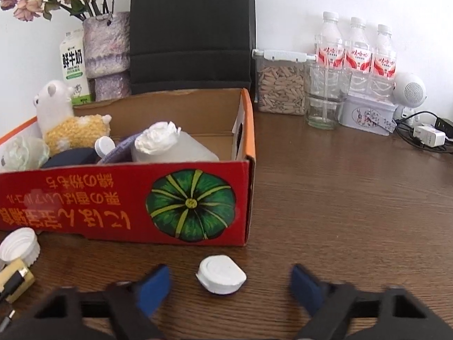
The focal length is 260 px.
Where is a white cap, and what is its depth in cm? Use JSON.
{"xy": [219, 275], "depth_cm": 15.2}
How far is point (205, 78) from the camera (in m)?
0.453
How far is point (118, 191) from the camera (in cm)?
15.8
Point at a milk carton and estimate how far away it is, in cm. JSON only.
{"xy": [72, 45], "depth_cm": 44.9}
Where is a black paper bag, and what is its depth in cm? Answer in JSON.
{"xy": [192, 15], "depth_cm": 38.4}
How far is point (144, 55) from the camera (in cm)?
44.0
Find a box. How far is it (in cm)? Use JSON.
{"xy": [360, 107], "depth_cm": 40.4}
